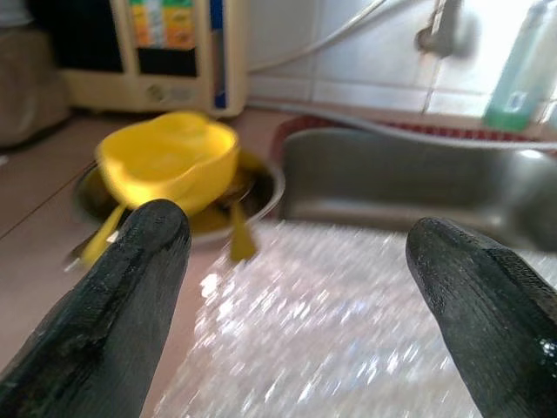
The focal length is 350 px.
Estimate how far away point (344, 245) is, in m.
0.223
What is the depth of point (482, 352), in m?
0.070
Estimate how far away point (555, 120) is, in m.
0.541
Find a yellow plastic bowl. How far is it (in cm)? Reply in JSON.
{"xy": [177, 157], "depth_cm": 32.4}
